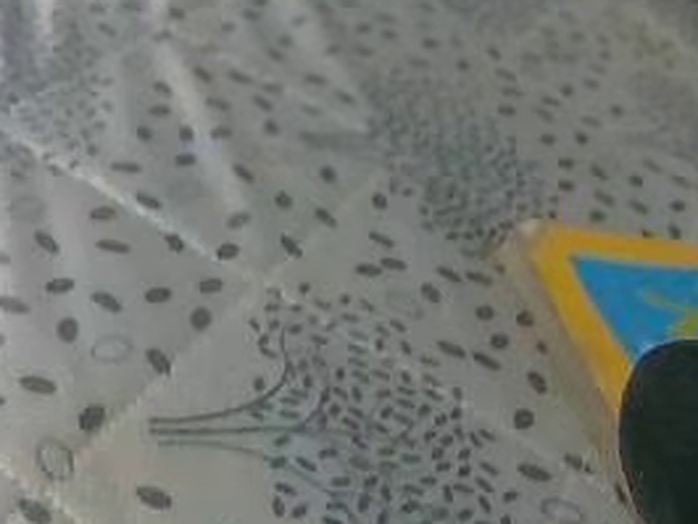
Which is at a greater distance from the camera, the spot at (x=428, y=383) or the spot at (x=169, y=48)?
The spot at (x=169, y=48).

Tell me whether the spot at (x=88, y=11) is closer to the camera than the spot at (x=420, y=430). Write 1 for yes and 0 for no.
0

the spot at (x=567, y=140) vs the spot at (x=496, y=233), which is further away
The spot at (x=567, y=140).

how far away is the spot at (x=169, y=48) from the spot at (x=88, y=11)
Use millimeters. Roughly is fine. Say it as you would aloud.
Thirty-four millimetres.

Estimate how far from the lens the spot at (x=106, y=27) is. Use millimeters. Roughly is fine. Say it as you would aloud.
Three hundred eighty-one millimetres.

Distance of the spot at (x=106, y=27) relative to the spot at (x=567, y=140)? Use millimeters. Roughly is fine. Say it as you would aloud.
One hundred eighty-one millimetres.

